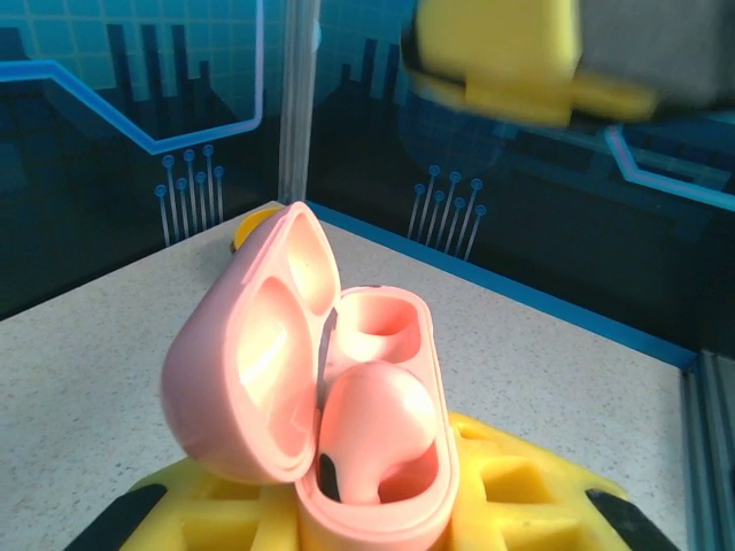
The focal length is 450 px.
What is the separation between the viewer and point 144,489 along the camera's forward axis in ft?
0.215

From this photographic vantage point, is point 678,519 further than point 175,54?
No

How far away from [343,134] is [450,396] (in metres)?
0.498

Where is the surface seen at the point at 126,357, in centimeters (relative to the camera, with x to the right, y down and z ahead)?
(-26.0, 9.0, 48.1)

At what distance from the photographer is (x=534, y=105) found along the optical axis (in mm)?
141

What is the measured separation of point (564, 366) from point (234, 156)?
58.5cm

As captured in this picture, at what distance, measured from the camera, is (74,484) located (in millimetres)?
361

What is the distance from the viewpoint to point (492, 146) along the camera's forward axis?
667mm

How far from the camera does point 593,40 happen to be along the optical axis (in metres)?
0.095

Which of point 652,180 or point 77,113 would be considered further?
point 652,180

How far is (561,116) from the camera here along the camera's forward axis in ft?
0.483

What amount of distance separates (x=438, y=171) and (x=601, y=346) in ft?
1.169

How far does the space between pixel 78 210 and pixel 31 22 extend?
20.1 cm

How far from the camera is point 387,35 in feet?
2.211

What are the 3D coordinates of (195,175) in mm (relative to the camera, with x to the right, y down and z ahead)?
(-261, -152, 677)

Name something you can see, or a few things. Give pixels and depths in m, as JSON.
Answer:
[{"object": "case", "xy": [385, 333], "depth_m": 0.097}]

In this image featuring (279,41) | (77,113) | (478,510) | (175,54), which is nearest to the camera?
(478,510)

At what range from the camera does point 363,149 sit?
0.780 meters
